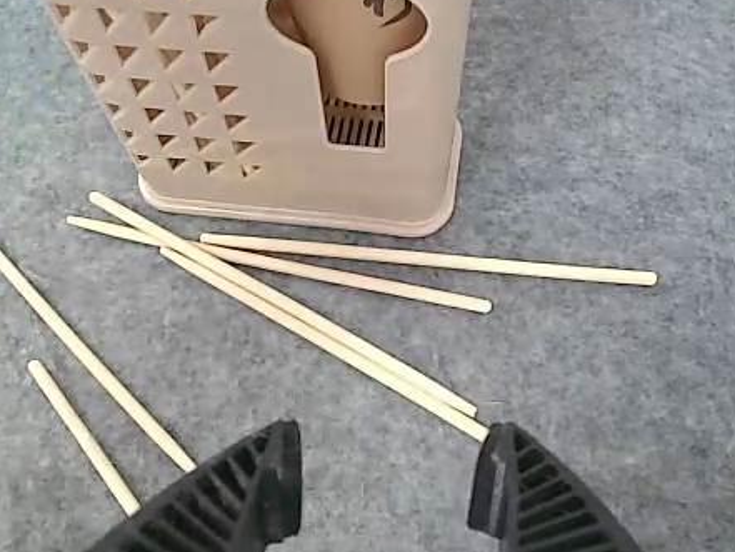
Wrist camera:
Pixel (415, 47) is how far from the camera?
~9.4 inches
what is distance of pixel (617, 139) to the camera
~14.0 inches
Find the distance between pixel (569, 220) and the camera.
~13.2 inches
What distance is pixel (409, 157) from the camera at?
~11.4 inches
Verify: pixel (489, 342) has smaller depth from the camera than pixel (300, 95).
No
